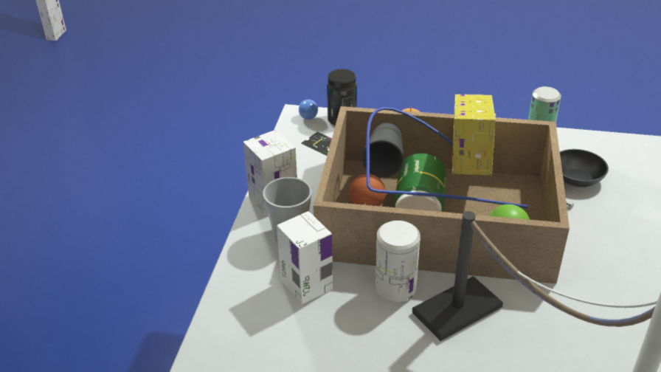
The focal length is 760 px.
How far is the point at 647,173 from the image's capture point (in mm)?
1473

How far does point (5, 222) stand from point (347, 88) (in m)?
1.335

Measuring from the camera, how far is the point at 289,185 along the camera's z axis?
4.346 feet

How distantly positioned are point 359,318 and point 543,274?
0.309 meters

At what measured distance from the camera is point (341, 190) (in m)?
1.441

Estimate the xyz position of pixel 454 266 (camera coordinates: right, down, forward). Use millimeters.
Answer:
(204, 133, 1257)

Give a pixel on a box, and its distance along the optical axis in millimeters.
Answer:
(305,257), 1162 millimeters

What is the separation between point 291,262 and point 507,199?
45.9 cm

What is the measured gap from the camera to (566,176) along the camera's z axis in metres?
1.413

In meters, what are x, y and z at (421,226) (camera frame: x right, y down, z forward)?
(0.145, 0.064, 1.215)

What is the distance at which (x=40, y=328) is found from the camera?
6.578ft

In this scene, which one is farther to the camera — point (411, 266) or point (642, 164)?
point (642, 164)

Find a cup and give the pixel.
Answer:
[384,152]

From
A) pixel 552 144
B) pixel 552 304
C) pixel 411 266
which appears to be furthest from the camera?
pixel 552 144

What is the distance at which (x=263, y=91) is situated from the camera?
2.929m

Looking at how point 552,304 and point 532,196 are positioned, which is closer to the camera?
point 552,304

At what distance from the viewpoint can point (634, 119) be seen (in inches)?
107.77

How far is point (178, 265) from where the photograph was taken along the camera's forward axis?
7.162ft

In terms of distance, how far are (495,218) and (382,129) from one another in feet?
1.000

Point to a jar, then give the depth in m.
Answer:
(340, 92), 1.558 m
